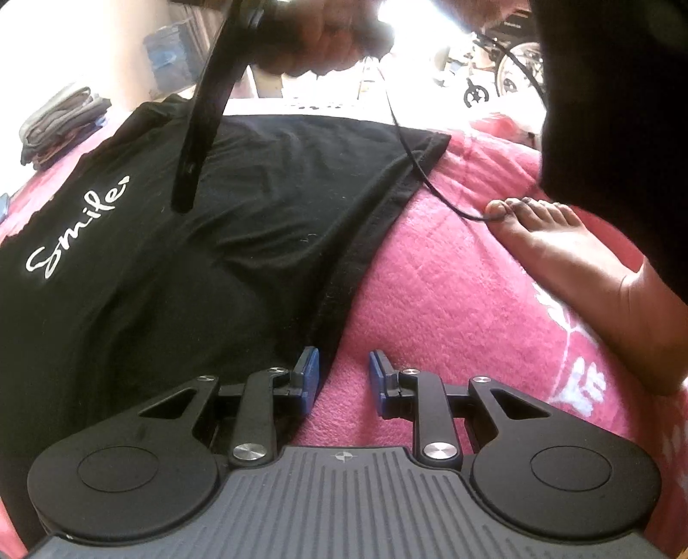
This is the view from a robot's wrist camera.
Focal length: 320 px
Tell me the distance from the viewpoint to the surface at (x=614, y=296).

161 millimetres

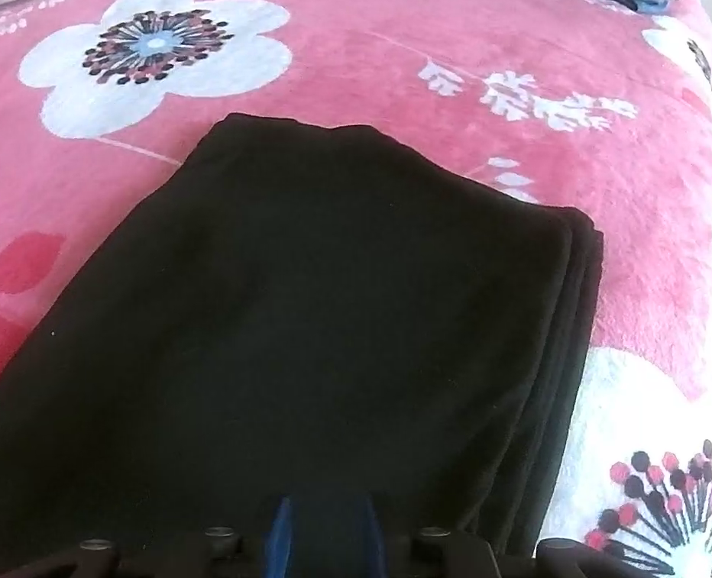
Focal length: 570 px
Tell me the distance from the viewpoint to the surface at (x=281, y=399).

223 millimetres

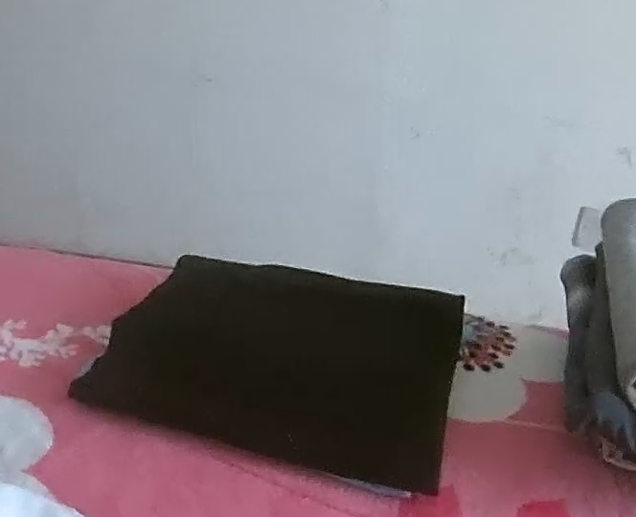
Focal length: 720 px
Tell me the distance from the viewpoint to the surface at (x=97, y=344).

616 millimetres

